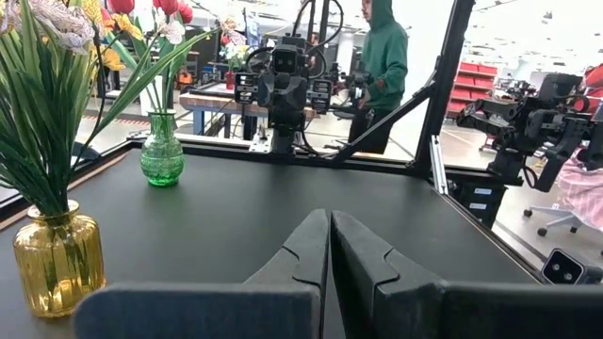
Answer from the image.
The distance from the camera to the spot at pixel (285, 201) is 22.4in.
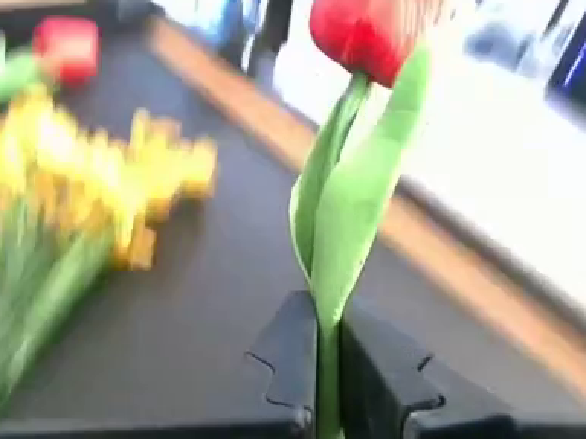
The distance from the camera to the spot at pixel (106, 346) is 9.3in.
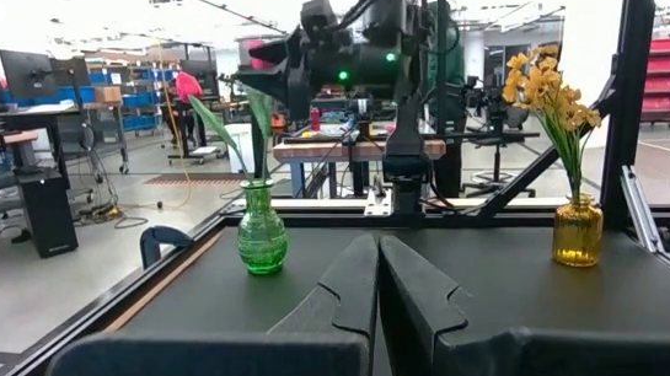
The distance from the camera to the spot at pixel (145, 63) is 208.6in.
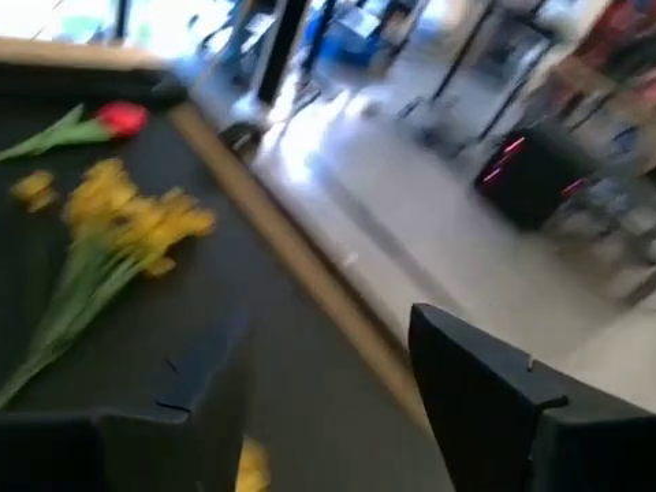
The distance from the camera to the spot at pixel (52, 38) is 23.7in.
